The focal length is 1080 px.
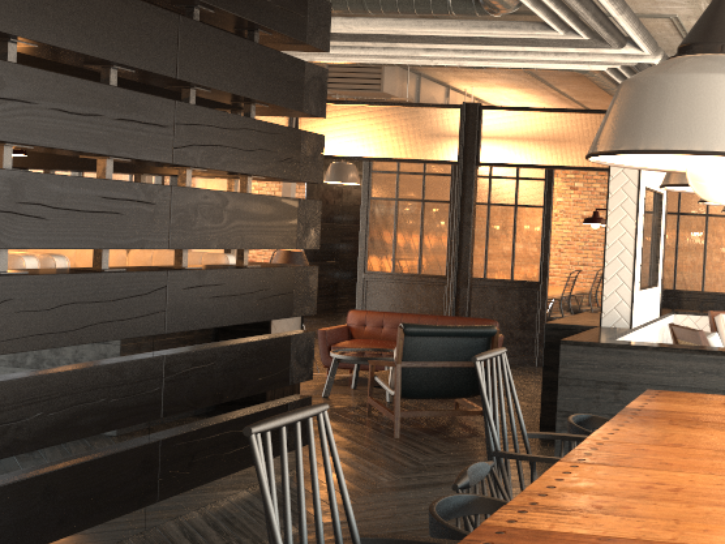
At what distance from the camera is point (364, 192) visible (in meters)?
12.7

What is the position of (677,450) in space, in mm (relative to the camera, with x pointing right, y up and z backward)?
(984, -571, -3325)

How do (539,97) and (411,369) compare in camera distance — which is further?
(539,97)

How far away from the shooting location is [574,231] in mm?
15479

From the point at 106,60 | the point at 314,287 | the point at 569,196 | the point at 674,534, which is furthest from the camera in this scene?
the point at 569,196

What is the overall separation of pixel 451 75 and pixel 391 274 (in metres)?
2.38

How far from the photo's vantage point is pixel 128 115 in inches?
197

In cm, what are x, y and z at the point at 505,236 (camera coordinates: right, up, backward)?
(157, 39, -1206)

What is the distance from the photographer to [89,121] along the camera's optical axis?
4781mm

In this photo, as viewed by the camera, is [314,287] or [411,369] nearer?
[314,287]

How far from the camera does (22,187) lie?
447cm

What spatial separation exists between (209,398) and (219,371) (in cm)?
15

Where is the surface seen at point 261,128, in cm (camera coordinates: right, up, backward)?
(-49, 75, -600)

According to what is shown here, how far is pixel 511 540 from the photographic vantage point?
2347 mm

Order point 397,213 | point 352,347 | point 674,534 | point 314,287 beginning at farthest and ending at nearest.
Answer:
point 397,213, point 352,347, point 314,287, point 674,534

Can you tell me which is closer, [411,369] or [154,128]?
[154,128]

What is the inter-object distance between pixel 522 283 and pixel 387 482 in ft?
19.4

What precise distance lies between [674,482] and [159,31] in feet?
10.7

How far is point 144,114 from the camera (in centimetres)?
510

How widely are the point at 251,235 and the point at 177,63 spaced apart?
1.05 meters

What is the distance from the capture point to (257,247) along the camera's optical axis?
6.05m

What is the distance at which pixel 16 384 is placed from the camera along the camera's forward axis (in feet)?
14.8

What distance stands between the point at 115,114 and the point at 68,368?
1.06 m
